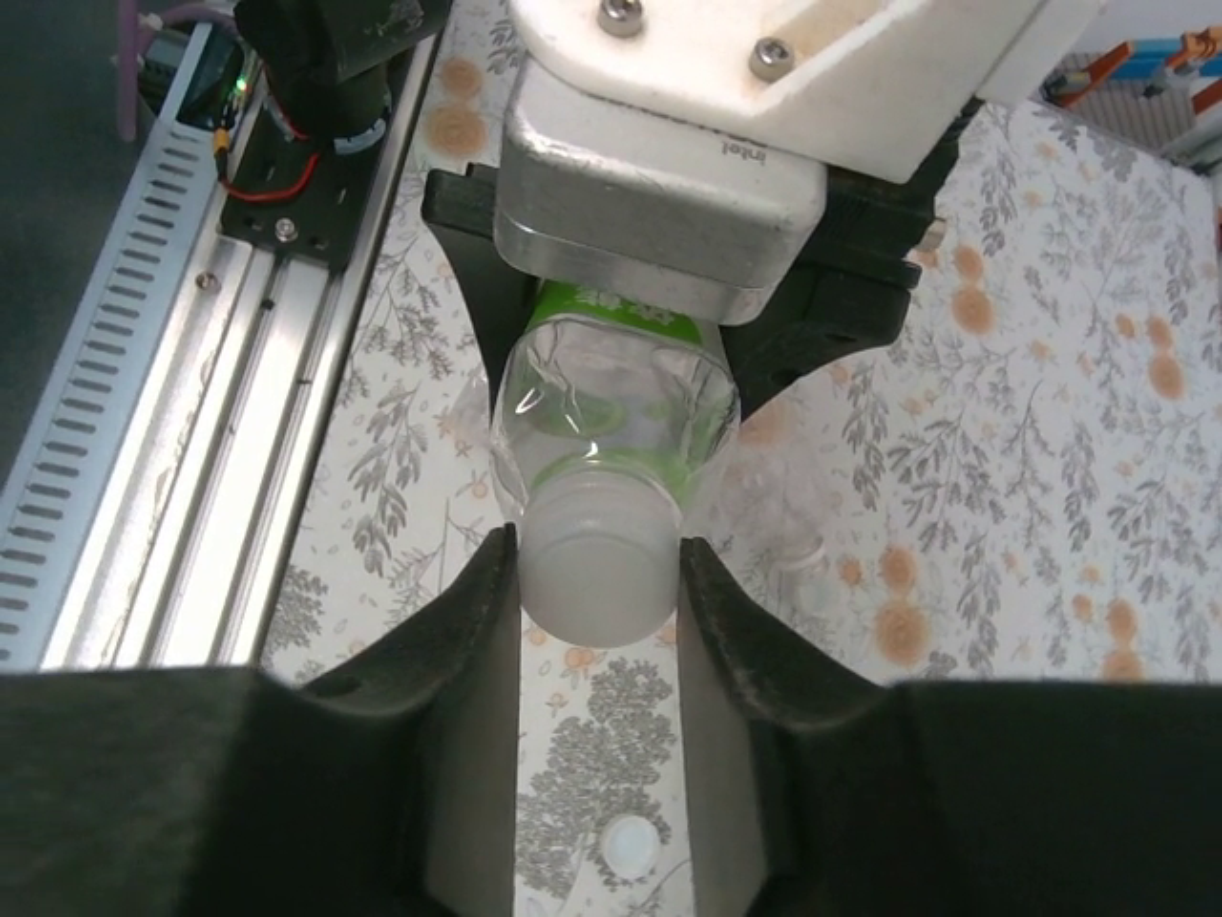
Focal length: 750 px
Verify: width of the white cap at (600, 530) > 13 mm? Write 1 for yes and 0 for no. Answer: 1
